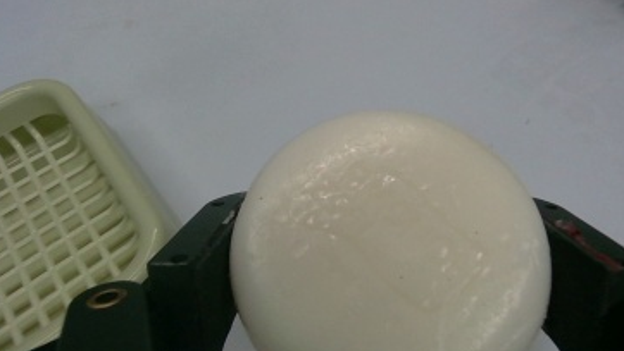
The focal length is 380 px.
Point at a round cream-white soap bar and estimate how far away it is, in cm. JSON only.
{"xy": [390, 255], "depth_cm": 6.8}
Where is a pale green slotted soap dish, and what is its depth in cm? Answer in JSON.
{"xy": [73, 226], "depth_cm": 14.7}
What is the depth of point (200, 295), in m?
0.067
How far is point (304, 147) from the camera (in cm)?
7.8
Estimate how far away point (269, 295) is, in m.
0.068
